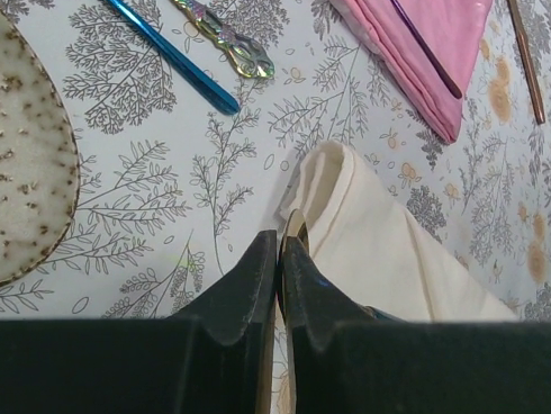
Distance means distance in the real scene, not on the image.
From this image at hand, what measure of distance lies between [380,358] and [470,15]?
46.1 cm

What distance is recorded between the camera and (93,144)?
19.5 cm

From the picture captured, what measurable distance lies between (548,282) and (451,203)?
0.189 meters

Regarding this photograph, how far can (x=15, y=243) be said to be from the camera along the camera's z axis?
166 millimetres

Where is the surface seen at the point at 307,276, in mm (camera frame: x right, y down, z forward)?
(8, 16, 105)

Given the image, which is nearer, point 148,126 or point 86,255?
point 86,255

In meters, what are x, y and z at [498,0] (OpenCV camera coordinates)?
(0.254, -0.235, 0.485)

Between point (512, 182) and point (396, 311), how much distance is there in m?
0.243

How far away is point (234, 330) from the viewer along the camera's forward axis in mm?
74

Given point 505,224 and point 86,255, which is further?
point 505,224

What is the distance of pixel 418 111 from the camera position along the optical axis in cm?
35.3

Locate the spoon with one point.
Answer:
(292, 219)

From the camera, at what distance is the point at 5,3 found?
17.9cm

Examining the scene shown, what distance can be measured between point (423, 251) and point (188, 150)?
0.571 ft

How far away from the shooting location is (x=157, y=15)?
8.73 inches

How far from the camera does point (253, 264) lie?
114mm

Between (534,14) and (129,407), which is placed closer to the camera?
(129,407)

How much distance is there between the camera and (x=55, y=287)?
0.179 meters
